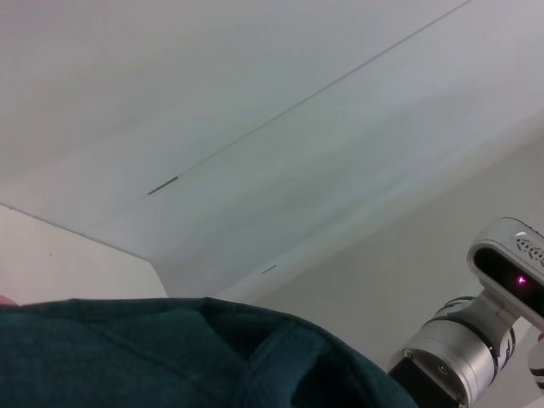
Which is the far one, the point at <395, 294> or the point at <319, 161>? The point at <395, 294> sits farther back.
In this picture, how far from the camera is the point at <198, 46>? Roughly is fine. Its depth is about 18in.
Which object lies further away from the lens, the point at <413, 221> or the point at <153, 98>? Looks like the point at <413, 221>.
